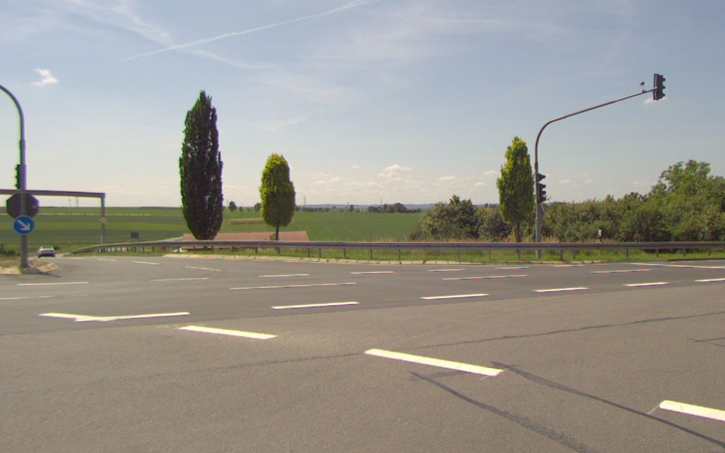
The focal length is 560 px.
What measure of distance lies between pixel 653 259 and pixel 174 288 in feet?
64.2

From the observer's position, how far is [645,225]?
123 feet

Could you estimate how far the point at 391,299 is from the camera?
10.7 meters

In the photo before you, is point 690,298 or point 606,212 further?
point 606,212

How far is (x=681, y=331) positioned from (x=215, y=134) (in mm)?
38778

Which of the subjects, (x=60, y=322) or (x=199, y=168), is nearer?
(x=60, y=322)

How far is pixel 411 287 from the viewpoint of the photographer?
12.7m

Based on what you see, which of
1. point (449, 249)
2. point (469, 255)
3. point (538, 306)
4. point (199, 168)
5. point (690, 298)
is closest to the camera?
point (538, 306)

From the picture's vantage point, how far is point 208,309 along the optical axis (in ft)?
30.7

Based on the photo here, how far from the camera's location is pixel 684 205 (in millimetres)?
38527

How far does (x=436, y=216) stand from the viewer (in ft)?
134

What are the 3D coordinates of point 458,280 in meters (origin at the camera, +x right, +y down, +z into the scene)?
(2.47, 1.33, 14.21)

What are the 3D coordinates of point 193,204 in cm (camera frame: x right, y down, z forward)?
(-1204, -153, 4148)

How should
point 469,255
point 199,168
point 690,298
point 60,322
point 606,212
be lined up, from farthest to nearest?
point 199,168
point 606,212
point 469,255
point 690,298
point 60,322

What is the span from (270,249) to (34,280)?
1382cm

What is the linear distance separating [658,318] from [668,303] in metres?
1.99

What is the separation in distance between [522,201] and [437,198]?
12.9 metres

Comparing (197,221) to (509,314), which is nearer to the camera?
(509,314)

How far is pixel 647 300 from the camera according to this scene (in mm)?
9942

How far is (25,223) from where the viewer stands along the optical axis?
1944 cm

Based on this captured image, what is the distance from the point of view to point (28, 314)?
899cm

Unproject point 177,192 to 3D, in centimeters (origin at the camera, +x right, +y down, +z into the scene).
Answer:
(-1347, -242, 4246)

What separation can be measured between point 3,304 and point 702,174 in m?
61.7
